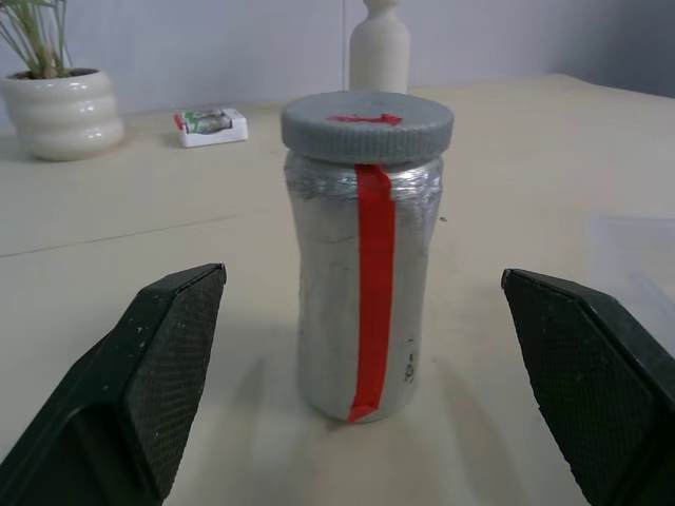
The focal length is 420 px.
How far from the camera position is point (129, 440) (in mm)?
58

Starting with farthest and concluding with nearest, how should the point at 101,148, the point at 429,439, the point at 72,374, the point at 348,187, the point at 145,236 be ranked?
1. the point at 101,148
2. the point at 145,236
3. the point at 429,439
4. the point at 348,187
5. the point at 72,374

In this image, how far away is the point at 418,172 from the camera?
0.096 m

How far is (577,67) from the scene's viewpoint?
0.833 m

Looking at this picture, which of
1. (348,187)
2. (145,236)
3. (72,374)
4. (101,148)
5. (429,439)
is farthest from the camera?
(101,148)

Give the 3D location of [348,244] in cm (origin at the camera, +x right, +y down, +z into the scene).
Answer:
(0.3, -0.2, 10.0)

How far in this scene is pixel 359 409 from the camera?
132 millimetres

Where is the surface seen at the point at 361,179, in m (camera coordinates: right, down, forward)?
(0.005, -0.016, 0.093)

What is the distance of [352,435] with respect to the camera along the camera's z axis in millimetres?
132

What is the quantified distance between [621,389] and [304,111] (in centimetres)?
8.3

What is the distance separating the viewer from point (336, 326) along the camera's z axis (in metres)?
0.116

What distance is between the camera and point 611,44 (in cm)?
83.1

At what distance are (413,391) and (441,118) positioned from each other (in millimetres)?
93

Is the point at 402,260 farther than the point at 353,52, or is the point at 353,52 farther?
the point at 353,52

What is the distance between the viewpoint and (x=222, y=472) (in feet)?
0.393

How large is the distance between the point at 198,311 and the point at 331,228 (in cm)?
3.5

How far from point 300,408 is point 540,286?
8.9 cm

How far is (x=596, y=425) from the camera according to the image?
6.7cm

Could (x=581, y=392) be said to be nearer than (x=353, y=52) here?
Yes

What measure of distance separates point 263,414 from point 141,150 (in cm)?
35.2

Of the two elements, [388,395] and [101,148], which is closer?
[388,395]

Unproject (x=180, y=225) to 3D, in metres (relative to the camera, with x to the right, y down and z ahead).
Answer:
(-0.099, -0.018, 0.265)

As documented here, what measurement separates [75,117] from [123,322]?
40.6 centimetres
